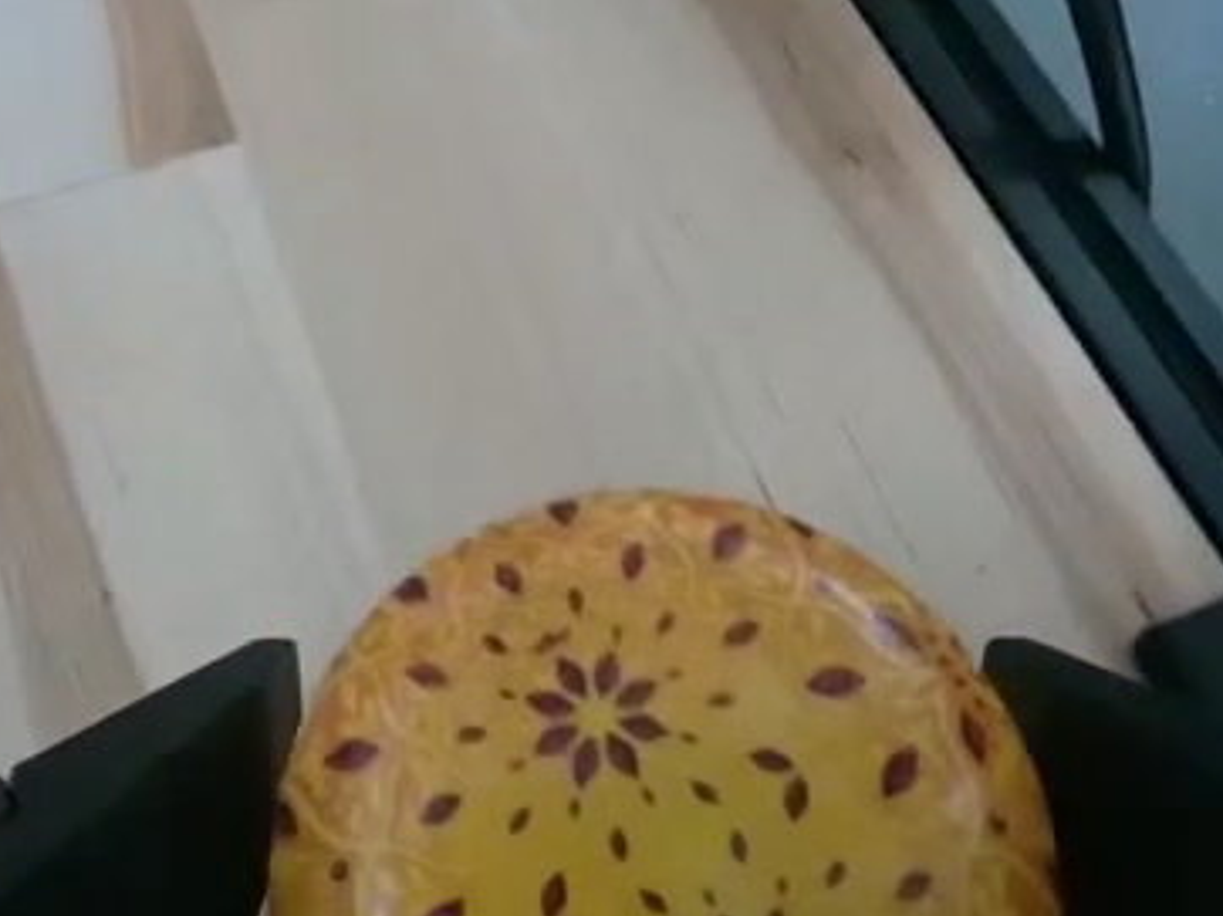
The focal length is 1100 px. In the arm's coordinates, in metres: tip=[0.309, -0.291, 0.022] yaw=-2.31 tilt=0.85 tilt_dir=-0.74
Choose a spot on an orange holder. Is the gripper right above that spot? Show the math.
Orange holder: at (660, 802)
Going straight down, the gripper lands at: (648, 698)
Gap right in the picture ≈ -0.001 m
Gap up in the picture ≈ -0.016 m
Picture right, in the arm's axes = (cos(yaw), sin(yaw)) = (cos(-2.31), sin(-2.31)) = (-0.674, -0.739)
Picture up, in the arm's axes = (-sin(yaw), cos(yaw)) = (0.739, -0.674)
Move = gap right × picture right + gap up × picture up = -0.001 × (-0.674, -0.739) + (-0.016) × (0.739, -0.674) = (-0.011, 0.012) m
New position = tip + move = (0.309, -0.291) + (-0.011, 0.012) = (0.298, -0.279) m
Distance to move = √((-0.011)² + 0.012²) = 0.016 m
Lined up (within 0.02 m)? 0.016 < 0.02, so yes
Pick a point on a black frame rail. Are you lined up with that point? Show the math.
Black frame rail: at (1049, 197)
Going straight down, the gripper lands at: (648, 698)
Gap right in the picture ≈ 0.065 m
Gap up in the picture ≈ 0.084 m
Picture right, in the arm's axes = (cos(yaw), sin(yaw)) = (cos(-2.31), sin(-2.31)) = (-0.674, -0.739)
Picture up, in the arm's axes = (-sin(yaw), cos(yaw)) = (0.739, -0.674)
Move = gap right × picture right + gap up × picture up = 0.065 × (-0.674, -0.739) + 0.084 × (0.739, -0.674) = (0.018, -0.105) m
New position = tip + move = (0.309, -0.291) + (0.018, -0.105) = (0.327, -0.396) m
Distance to move = √(0.018² + (-0.105)²) = 0.107 m
Lined up (within 0.02 m)? 0.107 ≥ 0.02, so no
